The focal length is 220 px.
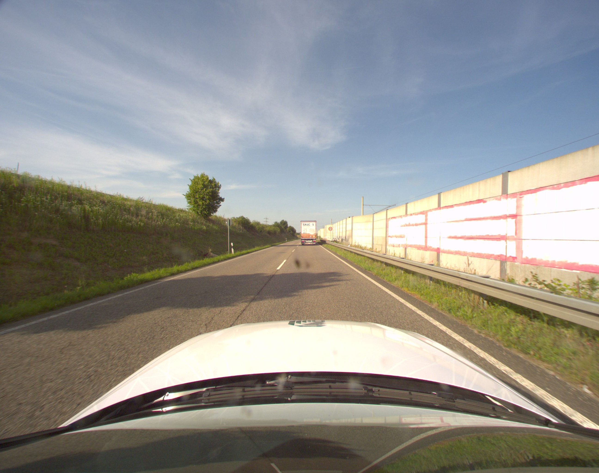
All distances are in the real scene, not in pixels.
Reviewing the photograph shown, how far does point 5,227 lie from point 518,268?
796 inches

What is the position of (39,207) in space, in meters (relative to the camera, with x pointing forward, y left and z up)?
(10.14, 11.94, 1.22)

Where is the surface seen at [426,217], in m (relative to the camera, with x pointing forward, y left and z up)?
(17.08, -9.31, 1.32)

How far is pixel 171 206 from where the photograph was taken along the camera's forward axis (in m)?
24.7

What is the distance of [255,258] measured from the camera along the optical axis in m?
15.9

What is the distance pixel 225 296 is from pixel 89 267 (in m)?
7.02

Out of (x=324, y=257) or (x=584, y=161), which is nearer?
(x=584, y=161)

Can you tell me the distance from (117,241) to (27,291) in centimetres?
555

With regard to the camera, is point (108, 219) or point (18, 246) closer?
point (18, 246)

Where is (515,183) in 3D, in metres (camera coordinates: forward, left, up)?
(9.80, -9.26, 2.25)

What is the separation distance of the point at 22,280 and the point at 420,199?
840 inches

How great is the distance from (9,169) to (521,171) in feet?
80.1

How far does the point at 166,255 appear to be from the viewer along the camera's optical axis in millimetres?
13644

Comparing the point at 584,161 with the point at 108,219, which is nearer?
the point at 584,161

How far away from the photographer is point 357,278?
790cm

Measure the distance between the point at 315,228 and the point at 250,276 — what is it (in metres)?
27.7

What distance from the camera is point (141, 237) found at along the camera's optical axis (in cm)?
1390

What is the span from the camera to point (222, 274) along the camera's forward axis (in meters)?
9.04

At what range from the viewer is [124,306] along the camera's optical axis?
5.06m

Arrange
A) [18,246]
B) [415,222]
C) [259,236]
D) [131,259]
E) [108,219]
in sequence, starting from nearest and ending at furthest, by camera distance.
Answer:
[18,246] < [131,259] < [108,219] < [415,222] < [259,236]

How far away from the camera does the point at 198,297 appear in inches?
222

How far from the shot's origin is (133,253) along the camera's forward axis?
11.7 meters

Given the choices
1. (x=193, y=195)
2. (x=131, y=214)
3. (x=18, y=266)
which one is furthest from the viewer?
(x=193, y=195)
